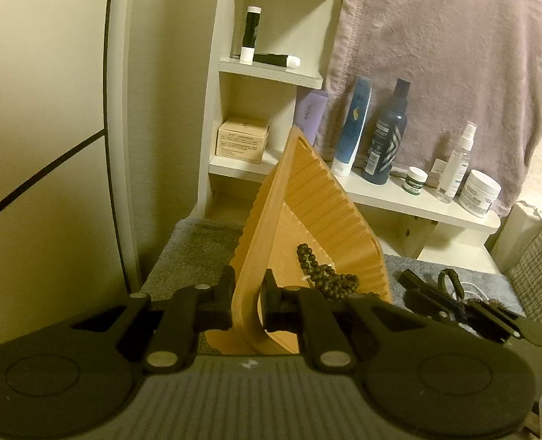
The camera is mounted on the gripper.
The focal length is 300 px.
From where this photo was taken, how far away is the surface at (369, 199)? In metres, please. 0.379 metres
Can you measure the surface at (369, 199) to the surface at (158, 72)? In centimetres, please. 36.3 centimetres
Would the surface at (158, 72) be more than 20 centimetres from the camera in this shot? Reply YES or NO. YES
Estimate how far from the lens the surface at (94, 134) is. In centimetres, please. 35.8 centimetres
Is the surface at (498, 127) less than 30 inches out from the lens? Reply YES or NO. YES
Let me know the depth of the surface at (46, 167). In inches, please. 10.7 inches
